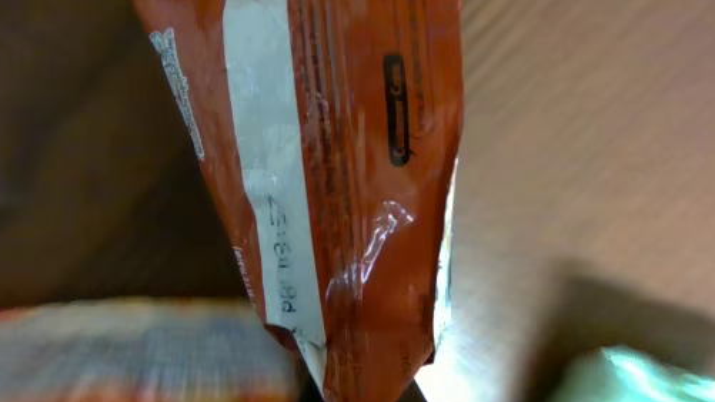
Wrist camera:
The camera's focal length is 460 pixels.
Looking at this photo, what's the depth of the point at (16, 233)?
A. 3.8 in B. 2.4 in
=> A.
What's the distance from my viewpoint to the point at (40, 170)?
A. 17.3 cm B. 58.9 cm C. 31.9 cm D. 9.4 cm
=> D.
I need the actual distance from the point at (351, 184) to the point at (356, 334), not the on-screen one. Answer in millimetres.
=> 22 mm
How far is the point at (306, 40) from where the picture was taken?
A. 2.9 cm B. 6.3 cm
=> B.
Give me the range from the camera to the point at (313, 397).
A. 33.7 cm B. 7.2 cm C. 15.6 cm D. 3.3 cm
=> B.
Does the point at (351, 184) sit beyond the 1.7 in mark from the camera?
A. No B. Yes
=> B.
